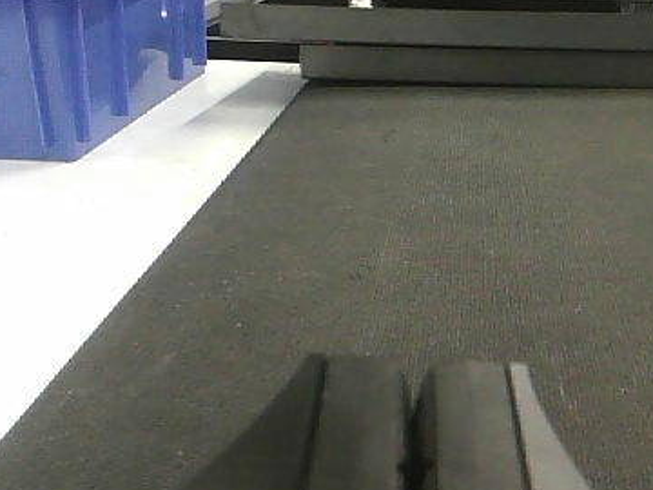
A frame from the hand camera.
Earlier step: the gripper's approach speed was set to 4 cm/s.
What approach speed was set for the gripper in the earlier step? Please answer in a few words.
4 cm/s
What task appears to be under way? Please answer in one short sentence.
No specific task is evident, as the gripper is simply positioned over a bare surface.
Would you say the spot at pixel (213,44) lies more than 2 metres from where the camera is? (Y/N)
N.
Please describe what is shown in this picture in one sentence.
The picture shows a gripper above a dark textured surface with a white strip along its left side, part of a blue plastic container at the upper left, and a grey structure at the back.
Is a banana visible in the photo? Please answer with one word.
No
